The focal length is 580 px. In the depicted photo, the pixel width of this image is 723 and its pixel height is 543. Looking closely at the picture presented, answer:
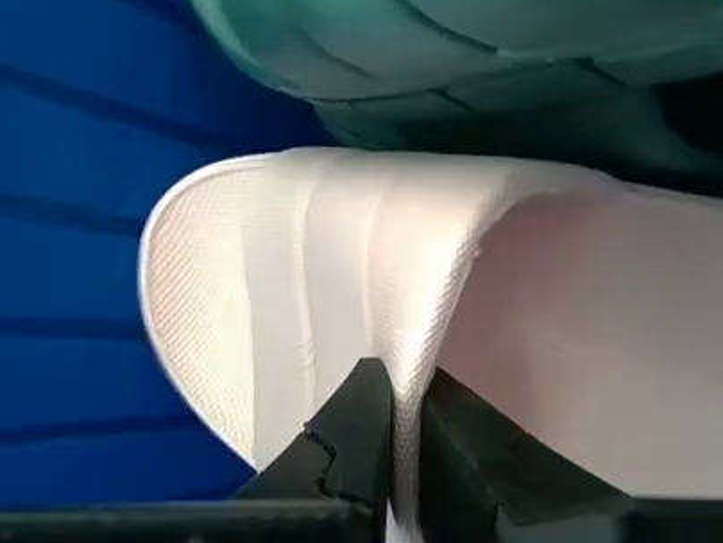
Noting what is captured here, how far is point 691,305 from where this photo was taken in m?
0.151

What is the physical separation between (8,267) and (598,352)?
15.1cm

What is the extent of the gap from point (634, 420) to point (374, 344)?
0.087 meters

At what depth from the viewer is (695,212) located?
0.144 metres

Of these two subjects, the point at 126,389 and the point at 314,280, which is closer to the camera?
the point at 314,280

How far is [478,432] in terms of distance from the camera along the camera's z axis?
0.075 m

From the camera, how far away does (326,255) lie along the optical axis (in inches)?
4.89

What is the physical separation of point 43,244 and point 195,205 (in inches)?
1.54

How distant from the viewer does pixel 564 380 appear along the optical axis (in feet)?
0.494

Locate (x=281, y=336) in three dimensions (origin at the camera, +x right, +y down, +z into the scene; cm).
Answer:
(-2.0, 1.6, 14.2)

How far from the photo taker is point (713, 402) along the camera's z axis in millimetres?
154

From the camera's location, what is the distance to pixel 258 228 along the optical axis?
147 mm

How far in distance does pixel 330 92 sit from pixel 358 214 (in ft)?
0.095

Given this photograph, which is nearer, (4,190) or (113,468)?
(4,190)

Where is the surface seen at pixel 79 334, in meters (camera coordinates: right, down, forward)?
(-0.077, 0.017, 0.155)

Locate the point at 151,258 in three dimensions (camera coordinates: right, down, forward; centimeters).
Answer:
(-5.8, -0.3, 15.7)

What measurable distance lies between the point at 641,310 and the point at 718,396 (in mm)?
32

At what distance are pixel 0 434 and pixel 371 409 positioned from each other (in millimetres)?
117

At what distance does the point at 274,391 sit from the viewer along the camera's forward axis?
14.6 centimetres

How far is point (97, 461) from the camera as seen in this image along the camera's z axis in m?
0.166
